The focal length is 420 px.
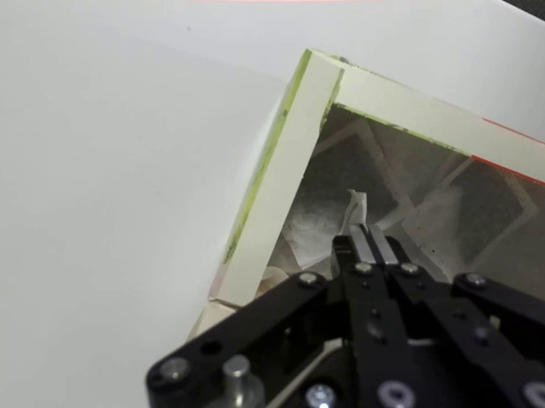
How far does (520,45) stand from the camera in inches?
12.03

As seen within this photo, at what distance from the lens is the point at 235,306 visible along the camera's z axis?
20.9 cm

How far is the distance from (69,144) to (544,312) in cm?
31.2

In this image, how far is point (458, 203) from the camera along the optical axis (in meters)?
0.26

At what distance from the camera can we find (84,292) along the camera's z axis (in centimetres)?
33.7

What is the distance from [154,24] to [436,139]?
0.22 meters

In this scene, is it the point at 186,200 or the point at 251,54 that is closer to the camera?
the point at 251,54

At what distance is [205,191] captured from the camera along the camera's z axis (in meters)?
0.32

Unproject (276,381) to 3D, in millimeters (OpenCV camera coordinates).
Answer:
(1, 47, 109)

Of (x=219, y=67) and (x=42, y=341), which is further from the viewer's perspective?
(x=42, y=341)

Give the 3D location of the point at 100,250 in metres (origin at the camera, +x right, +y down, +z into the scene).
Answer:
(-0.133, 0.037, 0.330)

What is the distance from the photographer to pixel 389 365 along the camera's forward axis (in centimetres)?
8.1

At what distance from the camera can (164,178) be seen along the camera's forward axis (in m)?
0.32

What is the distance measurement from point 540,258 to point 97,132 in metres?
0.32

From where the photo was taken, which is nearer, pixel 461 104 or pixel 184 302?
pixel 461 104

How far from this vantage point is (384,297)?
0.11 m

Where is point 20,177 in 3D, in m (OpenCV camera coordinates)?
(-0.187, -0.020, 0.318)

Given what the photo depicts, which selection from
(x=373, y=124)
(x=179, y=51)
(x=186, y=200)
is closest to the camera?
(x=373, y=124)

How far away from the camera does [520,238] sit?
0.27 metres

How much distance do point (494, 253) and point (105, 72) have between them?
298mm

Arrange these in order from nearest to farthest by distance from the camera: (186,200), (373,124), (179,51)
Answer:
(373,124)
(179,51)
(186,200)

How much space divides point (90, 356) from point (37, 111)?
19.6 cm

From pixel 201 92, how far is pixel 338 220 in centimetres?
14.2
